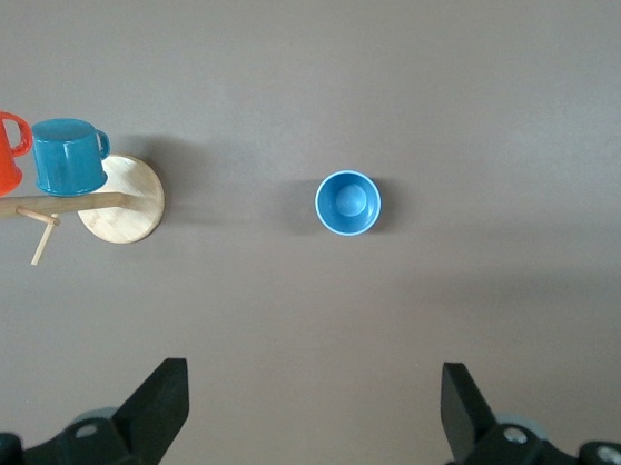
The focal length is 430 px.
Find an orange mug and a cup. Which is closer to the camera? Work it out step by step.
Orange mug: pixel (1, 174), depth ≈ 36.8 cm
Cup: pixel (70, 149), depth ≈ 48.1 cm
Comparison: 36.8 < 48.1
Closer to the camera: orange mug
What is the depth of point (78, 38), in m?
0.616
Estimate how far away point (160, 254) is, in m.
0.644
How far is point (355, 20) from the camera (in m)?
0.598
